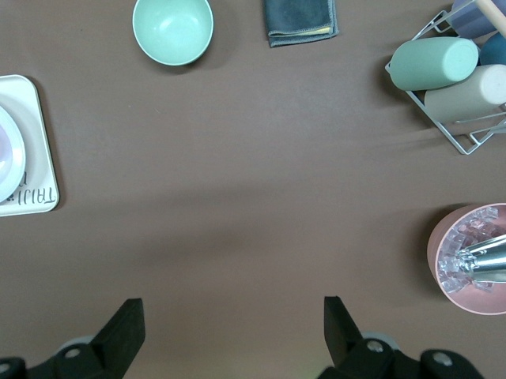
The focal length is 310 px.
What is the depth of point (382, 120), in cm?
56.4
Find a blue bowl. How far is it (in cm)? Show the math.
Position in the image: (172, 29)
Edge pixels: (134, 32), (212, 32)
Size in the image = 212 - 134 = 78 px
Physical size ≈ 13.4 cm
Depth = focal length * physical size / size in the image = 310 * 13.4 / 78 = 53.3 cm
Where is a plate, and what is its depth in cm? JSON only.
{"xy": [13, 157], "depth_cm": 60.1}
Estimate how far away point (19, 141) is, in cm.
59.2
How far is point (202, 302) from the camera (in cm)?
63.5
